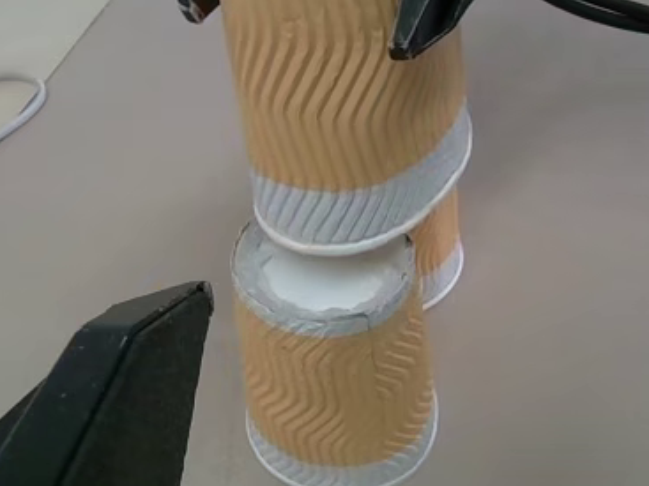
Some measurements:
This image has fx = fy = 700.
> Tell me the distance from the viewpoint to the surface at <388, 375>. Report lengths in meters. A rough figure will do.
0.20
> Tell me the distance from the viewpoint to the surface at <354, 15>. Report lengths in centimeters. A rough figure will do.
15
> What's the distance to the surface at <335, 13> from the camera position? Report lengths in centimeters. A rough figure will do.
15
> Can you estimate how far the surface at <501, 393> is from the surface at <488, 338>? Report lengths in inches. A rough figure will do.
1
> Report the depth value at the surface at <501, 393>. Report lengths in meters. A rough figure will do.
0.25
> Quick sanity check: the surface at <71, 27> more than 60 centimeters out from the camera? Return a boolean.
False
